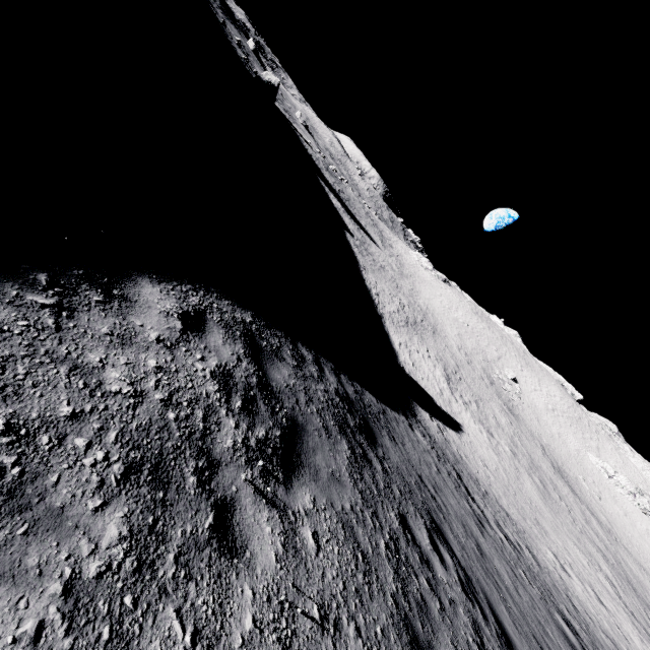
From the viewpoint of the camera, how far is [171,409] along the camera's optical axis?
2.76 meters

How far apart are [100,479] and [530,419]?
66.5 meters

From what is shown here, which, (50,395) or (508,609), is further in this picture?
(508,609)

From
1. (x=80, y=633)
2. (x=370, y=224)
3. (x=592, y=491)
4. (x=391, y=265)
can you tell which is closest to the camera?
(x=80, y=633)

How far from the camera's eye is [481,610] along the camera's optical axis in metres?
5.75

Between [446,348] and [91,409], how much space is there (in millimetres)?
50905

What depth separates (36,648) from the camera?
53.6 inches

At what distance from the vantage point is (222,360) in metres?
3.94

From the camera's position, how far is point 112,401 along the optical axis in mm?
2359

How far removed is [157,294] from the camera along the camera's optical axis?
3732 mm

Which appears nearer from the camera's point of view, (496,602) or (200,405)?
(200,405)

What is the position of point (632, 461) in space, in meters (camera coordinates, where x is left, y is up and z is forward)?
(-60.80, -27.03, 64.31)

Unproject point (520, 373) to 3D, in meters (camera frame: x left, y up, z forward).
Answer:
(-39.67, -9.79, 65.94)

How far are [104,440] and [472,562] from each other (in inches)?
345

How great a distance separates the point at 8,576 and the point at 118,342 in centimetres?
169

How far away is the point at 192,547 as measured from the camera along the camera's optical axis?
7.11 feet

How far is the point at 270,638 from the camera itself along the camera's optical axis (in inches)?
86.1

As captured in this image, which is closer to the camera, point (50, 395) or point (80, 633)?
point (80, 633)

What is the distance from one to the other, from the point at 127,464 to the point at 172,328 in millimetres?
1662

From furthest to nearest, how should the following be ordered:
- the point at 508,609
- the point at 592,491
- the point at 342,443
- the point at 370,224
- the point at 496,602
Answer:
1. the point at 370,224
2. the point at 592,491
3. the point at 508,609
4. the point at 496,602
5. the point at 342,443

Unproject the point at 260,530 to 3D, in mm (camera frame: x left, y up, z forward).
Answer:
(538, -1717, 2713)

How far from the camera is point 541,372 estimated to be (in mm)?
71562

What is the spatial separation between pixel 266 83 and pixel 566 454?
291ft
